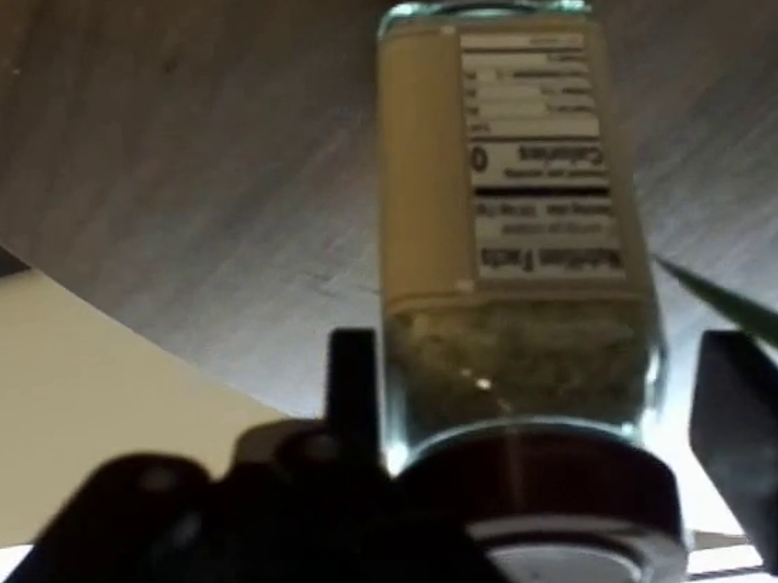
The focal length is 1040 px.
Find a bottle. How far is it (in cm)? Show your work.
Location: (524, 359)
Edges: (382, 322), (653, 291)
Size in the image = √((653 - 382)² + (322 - 291)²) = 273 px
Actual size ≈ 4.0 cm
Depth = focal length · actual size / size in the image = 1040 · 4.0 / 273 = 15.2 cm
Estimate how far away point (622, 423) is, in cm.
14.9
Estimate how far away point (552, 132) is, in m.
0.17
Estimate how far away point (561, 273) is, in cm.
15.4
